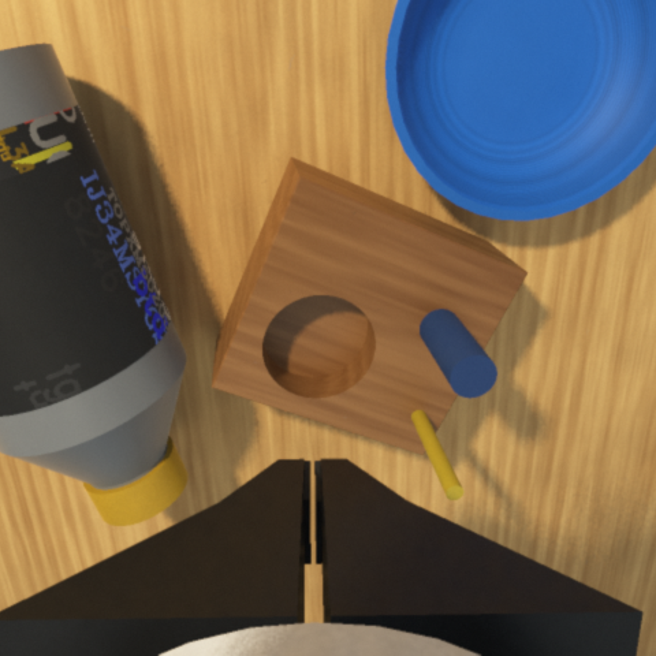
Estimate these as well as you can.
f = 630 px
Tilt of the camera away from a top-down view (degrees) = 25
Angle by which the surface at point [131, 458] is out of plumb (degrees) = 48
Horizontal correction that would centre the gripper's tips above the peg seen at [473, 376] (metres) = 0.04
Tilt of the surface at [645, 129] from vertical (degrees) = 31
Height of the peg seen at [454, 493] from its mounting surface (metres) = 0.04
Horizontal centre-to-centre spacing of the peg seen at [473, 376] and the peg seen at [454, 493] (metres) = 0.03
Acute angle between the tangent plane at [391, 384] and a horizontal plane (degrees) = 0
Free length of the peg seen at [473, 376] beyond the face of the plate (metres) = 0.03
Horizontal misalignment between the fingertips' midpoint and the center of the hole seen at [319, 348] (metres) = 0.01
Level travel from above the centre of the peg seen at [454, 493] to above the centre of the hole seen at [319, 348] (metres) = 0.04
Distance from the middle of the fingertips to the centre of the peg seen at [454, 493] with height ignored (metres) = 0.05
